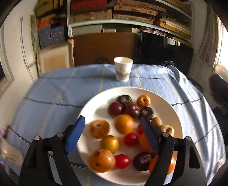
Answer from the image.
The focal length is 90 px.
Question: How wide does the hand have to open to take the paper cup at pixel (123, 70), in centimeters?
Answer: 6.3 centimeters

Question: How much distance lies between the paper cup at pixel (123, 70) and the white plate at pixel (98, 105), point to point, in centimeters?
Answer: 16.5 centimeters

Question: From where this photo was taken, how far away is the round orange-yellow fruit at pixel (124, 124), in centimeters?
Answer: 16.4 centimeters

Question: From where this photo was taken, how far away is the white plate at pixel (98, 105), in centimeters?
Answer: 23.0 centimeters

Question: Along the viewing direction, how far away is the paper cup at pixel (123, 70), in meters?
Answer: 0.316 meters

